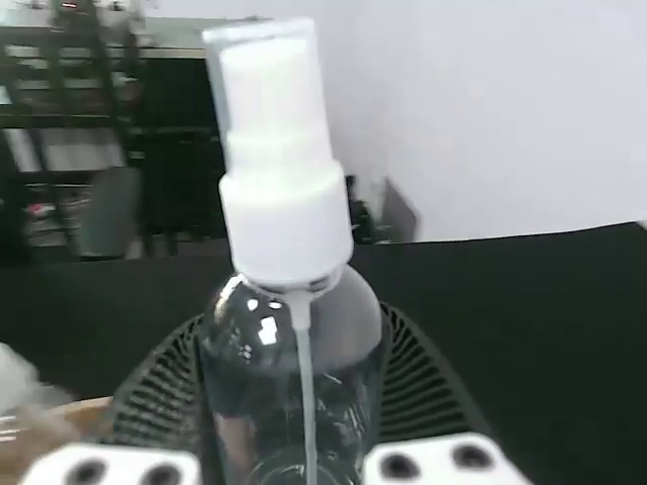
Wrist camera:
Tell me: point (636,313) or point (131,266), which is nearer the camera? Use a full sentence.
Measured from the camera, the closer of point (636,313) and point (131,266) is point (636,313).
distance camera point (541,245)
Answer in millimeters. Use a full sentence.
The distance from the camera to point (541,245) is 411 millimeters.
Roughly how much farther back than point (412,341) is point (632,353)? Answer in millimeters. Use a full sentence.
The range offset of point (632,353) beyond point (412,341) is 210 millimeters.
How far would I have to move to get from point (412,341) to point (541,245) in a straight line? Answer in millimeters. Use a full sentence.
From point (412,341) to point (541,245) it is 354 millimeters.
